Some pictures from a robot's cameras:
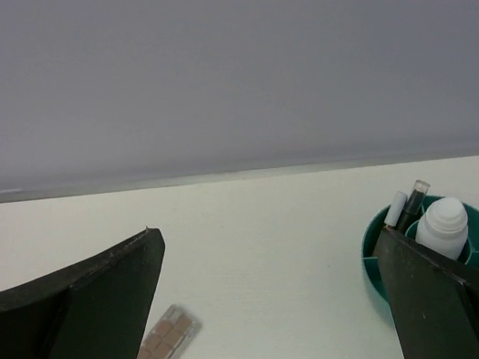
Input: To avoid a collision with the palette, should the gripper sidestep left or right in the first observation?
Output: right
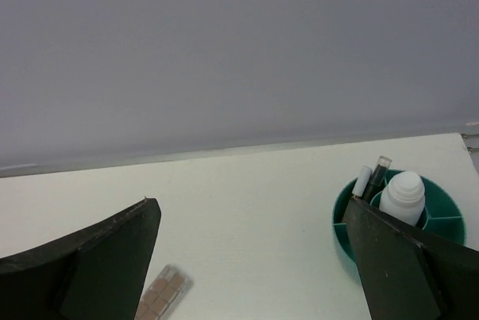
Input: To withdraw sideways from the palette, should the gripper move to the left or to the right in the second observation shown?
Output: right
